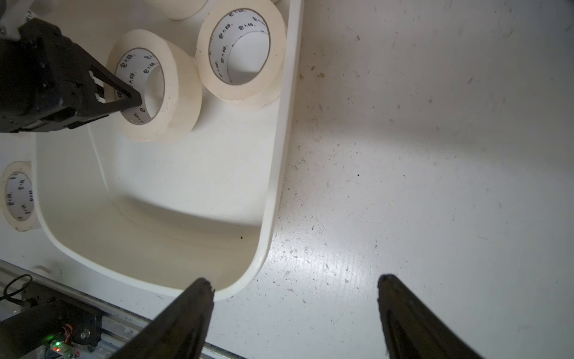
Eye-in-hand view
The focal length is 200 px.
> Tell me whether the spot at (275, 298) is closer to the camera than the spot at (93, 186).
yes
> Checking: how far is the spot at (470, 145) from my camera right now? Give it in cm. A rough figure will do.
21
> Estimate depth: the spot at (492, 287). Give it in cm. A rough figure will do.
21
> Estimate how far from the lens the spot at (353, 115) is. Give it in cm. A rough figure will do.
24
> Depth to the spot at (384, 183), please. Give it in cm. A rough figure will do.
24
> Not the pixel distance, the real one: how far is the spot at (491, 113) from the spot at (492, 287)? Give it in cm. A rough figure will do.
17
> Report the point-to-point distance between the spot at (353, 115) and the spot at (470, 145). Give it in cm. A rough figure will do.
12
